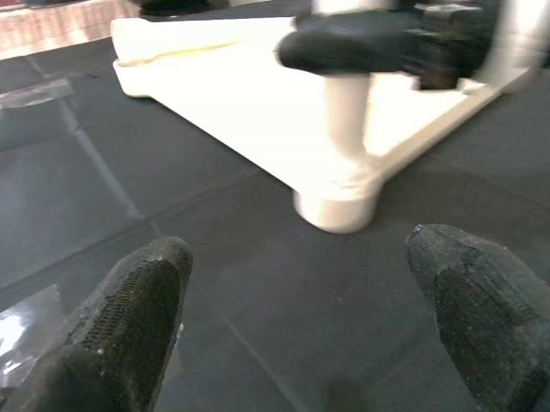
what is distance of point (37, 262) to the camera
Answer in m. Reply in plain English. Estimated at 0.240m.
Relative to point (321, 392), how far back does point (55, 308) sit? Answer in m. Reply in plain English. My estimate is 0.044m.
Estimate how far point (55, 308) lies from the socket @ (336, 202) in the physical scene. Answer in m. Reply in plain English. Somewhere around 0.185m.
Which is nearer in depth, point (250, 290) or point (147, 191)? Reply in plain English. Point (250, 290) is closest.
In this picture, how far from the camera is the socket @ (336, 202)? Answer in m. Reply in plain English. Maybe 0.231m.
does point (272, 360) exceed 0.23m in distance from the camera No.
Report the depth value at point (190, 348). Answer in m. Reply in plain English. Looks like 0.184m.
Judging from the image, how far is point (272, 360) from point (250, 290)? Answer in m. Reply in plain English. About 0.047m, straight-line.
